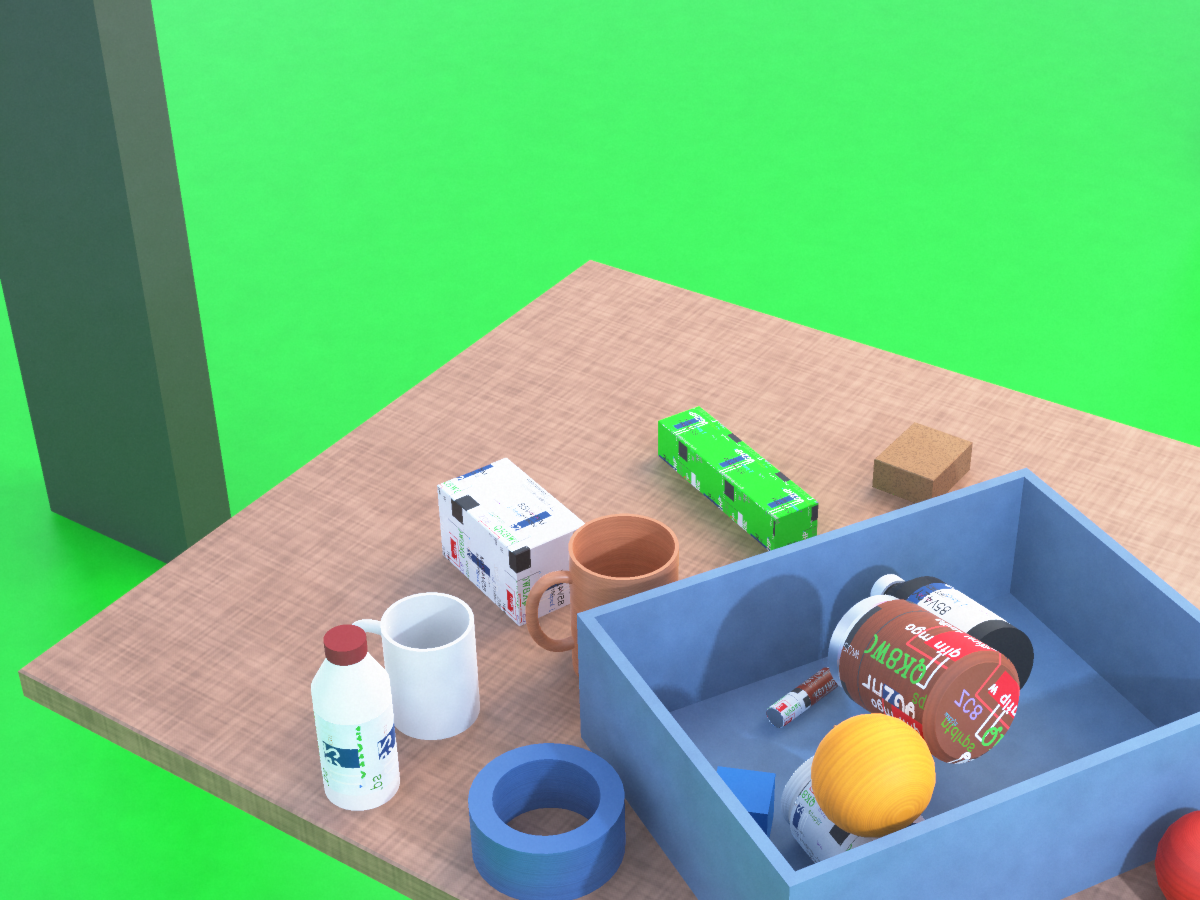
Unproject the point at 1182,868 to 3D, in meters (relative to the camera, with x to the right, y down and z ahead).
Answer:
(0.385, 0.276, 1.284)

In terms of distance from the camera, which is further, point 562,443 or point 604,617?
point 562,443

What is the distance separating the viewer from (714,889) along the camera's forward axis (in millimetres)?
1308

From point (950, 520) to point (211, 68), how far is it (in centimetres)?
343.9

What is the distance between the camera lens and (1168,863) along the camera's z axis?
129.4 centimetres

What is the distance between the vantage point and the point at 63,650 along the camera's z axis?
62.14 inches

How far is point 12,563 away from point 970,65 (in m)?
2.58

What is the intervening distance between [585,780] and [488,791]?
72mm

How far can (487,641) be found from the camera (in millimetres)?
1577

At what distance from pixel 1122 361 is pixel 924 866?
234.8cm

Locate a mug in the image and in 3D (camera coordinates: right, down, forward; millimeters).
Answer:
(430, 675), at (-126, 168, 1445)

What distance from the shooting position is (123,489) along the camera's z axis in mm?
2964

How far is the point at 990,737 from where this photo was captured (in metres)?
1.30

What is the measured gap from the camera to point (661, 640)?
145.4cm

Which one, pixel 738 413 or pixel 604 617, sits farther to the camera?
pixel 738 413

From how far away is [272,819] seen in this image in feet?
4.73

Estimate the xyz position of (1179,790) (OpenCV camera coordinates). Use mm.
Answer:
(397, 234, 1334)

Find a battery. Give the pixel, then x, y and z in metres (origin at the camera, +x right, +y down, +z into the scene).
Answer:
(801, 698), at (0.154, 0.189, 1.483)

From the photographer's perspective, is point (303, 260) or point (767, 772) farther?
point (303, 260)
